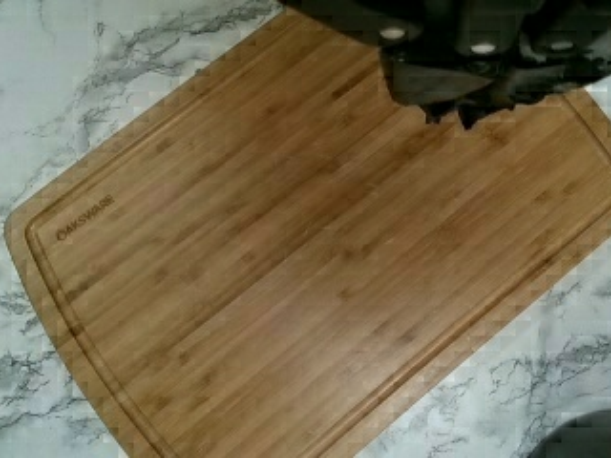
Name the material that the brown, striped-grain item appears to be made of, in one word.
Wood

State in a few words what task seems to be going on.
Unclear; gripper above an empty cutting board

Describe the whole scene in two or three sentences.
A wooden cutting board with a groove around its edge lies diagonally on a white marble-patterned surface with grey veins. A dark gripper reaches in from the top right, and part of a dark rounded object shows in the bottom right corner. Nothing is resting on the visible part of the board.

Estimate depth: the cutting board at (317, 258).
~0.430 m

